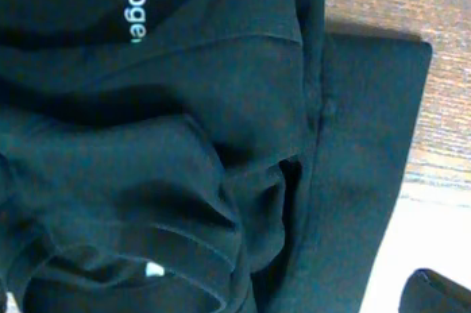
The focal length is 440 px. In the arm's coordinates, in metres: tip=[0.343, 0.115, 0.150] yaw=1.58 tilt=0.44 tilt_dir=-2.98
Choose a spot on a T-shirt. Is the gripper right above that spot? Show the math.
T-shirt: at (124, 223)
Spot straight below the gripper: (216, 209)
Gap right in the image ≈ -0.041 m
Gap up in the image ≈ -0.008 m
Image right, in the arm's axes = (cos(yaw), sin(yaw)) = (cos(1.58), sin(1.58)) = (-0.009, 1.000)
Image up, in the arm's axes = (-sin(yaw), cos(yaw)) = (-1.000, -0.009)
Move = gap right · image right + gap up · image up = -0.041 · (-0.009, 1.000) + (-0.008) · (-1.000, -0.009) = (0.008, -0.041) m
Goal = tip + move = (0.343, 0.115) + (0.008, -0.041) = (0.351, 0.074) m
Distance to move = √(0.008² + (-0.041)²) = 0.042 m
Lined up (within 0.02 m)? 0.042 ≥ 0.02, so no
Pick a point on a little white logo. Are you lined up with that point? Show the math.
Little white logo: at (136, 14)
Spot straight below the gripper: (216, 209)
Gap right in the image ≈ -0.047 m
Gap up in the image ≈ 0.099 m
Image right, in the arm's axes = (cos(yaw), sin(yaw)) = (cos(1.58), sin(1.58)) = (-0.009, 1.000)
Image up, in the arm's axes = (-sin(yaw), cos(yaw)) = (-1.000, -0.009)
Move = gap right · image right + gap up · image up = -0.047 · (-0.009, 1.000) + 0.099 · (-1.000, -0.009) = (-0.099, -0.048) m
Goal = tip + move = (0.343, 0.115) + (-0.099, -0.048) = (0.244, 0.067) m
Distance to move = √((-0.099)² + (-0.048)²) = 0.110 m
Lined up (within 0.02 m)? 0.110 ≥ 0.02, so no
